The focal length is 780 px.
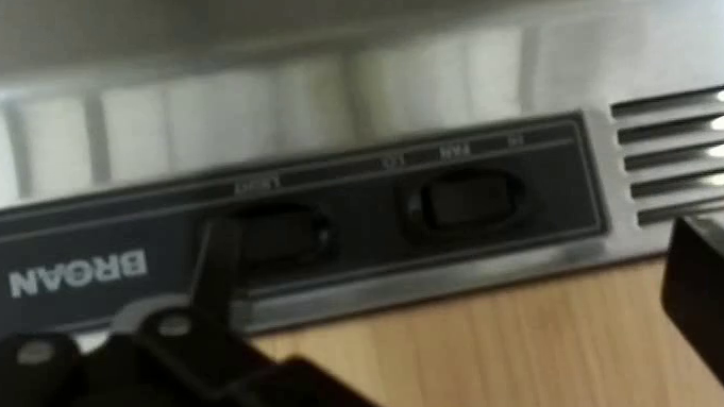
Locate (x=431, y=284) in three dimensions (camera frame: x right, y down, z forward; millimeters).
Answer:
(16, 18, 181)

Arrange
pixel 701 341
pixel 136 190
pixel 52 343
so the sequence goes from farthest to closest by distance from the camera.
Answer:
pixel 136 190
pixel 701 341
pixel 52 343

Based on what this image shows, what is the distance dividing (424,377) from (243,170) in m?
0.06

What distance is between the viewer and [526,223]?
0.604 ft

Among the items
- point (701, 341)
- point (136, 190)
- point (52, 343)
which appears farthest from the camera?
point (136, 190)

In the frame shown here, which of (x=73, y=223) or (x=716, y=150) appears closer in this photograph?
(x=73, y=223)

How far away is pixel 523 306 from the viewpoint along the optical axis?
0.18m

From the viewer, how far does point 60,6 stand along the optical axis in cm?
15.2

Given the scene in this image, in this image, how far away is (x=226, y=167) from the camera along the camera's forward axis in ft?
0.58

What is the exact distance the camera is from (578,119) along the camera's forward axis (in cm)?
18.7

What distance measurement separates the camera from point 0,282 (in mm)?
168

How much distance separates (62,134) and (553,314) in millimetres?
120

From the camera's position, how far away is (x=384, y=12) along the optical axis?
177mm

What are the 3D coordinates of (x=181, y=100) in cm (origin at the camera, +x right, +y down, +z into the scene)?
(-4.1, -2.4, 17.6)

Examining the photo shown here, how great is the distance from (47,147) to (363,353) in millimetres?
85

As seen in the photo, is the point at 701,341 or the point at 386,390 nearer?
the point at 701,341

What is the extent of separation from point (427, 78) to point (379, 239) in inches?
1.56

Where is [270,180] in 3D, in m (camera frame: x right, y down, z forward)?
(-0.021, -0.005, 0.177)

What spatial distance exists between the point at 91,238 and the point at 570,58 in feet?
0.39

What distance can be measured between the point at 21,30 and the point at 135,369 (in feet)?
0.27

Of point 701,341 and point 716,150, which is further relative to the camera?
point 716,150

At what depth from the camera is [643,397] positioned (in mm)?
188

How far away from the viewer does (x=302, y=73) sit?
0.18m
